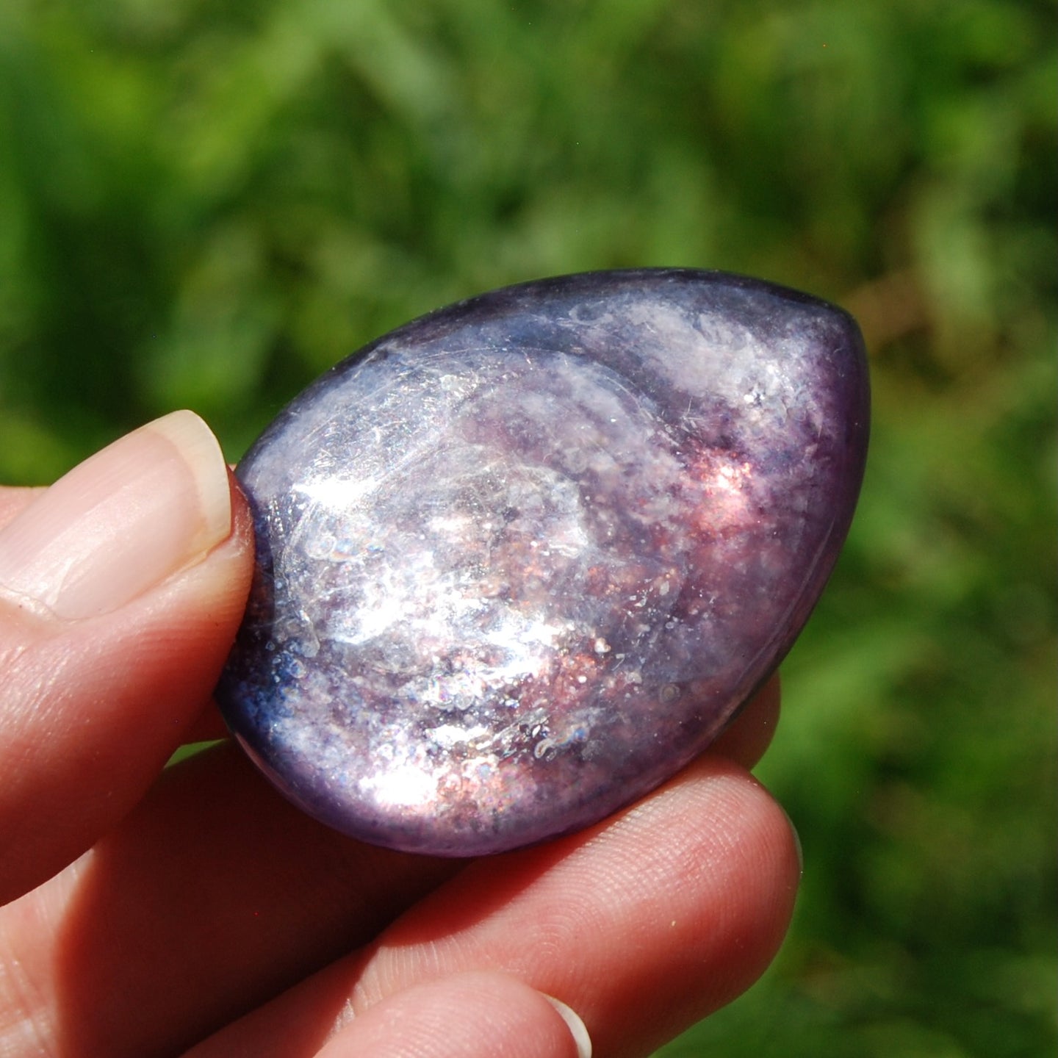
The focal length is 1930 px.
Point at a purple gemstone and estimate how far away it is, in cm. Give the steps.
Location: (541, 550)
Endpoints: (260, 762), (848, 317)
Size in the image = √((848 - 260)² + (762 - 317)²) = 737 px
Actual size ≈ 5.1 cm
Depth = focal length · actual size / size in the image = 1930 · 5.1 / 737 = 13.4 cm
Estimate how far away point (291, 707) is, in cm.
13.2
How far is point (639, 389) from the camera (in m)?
0.136
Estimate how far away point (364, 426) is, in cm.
13.7
